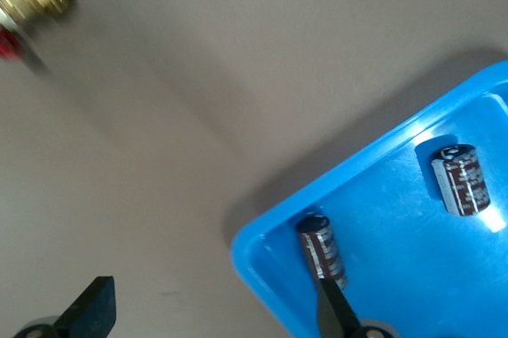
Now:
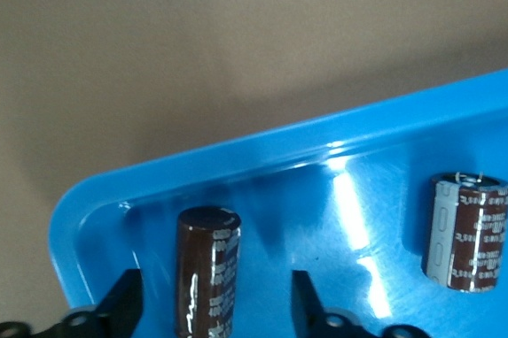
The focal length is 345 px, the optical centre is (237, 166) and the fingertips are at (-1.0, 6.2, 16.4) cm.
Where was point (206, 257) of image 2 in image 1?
[318, 246]
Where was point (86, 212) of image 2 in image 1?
[246, 246]
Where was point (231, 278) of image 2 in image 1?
[336, 252]
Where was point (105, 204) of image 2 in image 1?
[254, 239]
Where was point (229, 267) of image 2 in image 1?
[333, 246]
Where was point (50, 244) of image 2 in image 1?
[234, 267]
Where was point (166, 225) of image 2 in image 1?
[288, 236]
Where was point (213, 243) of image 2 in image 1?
[319, 238]
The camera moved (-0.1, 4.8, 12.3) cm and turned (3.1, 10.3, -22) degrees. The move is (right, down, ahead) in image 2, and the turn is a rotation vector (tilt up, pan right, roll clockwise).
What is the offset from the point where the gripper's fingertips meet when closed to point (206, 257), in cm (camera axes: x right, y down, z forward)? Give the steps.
Same point in image 1: (318, 246)
Lens distortion: small
Without the rotation = (318, 246) rotated by (-3.1, -10.3, 22) degrees = (218, 277)
Shift in y = 277 − 257 = 20 px
Pixels from centre = 277 − 166 = 111 px
Depth = (focal length × move down − pixels from centre × move ahead) / shift = (345 × 4.8 − 111 × 12.3) / 20 = (1656 − 1365.3) / 20 = 290.7 / 20 = 14.5 cm
Right of the camera = (x − centre x) × depth / focal length = (206 − 237) × 14.5 / 345 = -1.3 cm
Down from the camera = (y − centre y) × depth / focal length = (257 − 166) × 14.5 / 345 = 3.8 cm
Offset = (right, down, depth) − fingertips = (-1.3, 3.8, 14.5) − (-1.0, 6.2, 16.4) = (-0.3, -2.4, -1.9) cm
Between the fingers? no
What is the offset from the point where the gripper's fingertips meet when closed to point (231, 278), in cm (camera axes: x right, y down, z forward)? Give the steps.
Same point in image 1: (336, 252)
Lens distortion: small
Without the rotation = (336, 252) rotated by (-3.1, -10.3, 22) degrees = (232, 288)
Shift in y = 288 − 278 = 10 px
Pixels from centre = 288 − 166 = 122 px
Depth = (focal length × move down − pixels from centre × move ahead) / shift = (345 × 4.8 − 122 × 12.3) / 10 = (1656 − 1500.6) / 10 = 155.4 / 10 = 15.5 cm
Right of the camera = (x − centre x) × depth / focal length = (231 − 237) × 15.5 / 345 = -0.3 cm
Down from the camera = (y − centre y) × depth / focal length = (278 − 166) × 15.5 / 345 = 5.0 cm
Offset = (right, down, depth) − fingertips = (-0.3, 5.0, 15.5) − (-1.0, 6.2, 16.4) = (0.7, -1.2, -0.9) cm
Between the fingers? yes
